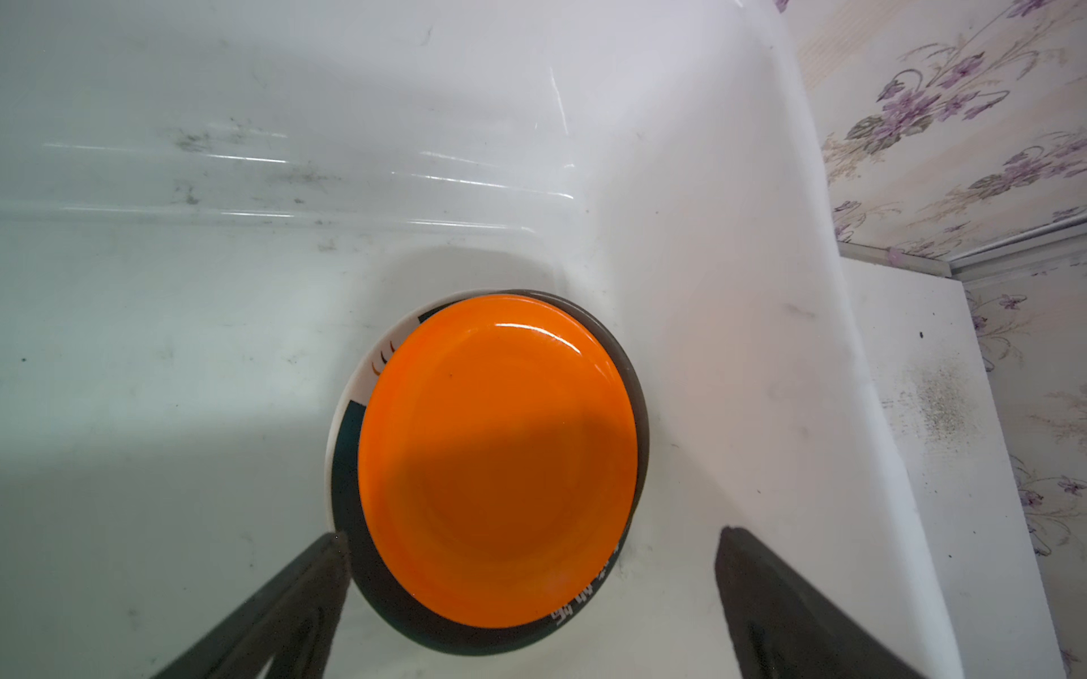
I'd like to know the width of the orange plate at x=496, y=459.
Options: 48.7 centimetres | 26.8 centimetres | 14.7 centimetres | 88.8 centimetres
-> 14.7 centimetres
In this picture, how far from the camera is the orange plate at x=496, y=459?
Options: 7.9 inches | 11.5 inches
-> 7.9 inches
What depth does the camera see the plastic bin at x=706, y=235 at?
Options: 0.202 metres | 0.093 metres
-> 0.202 metres
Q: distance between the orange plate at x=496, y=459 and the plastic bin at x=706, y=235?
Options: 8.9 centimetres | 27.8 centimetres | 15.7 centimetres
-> 15.7 centimetres
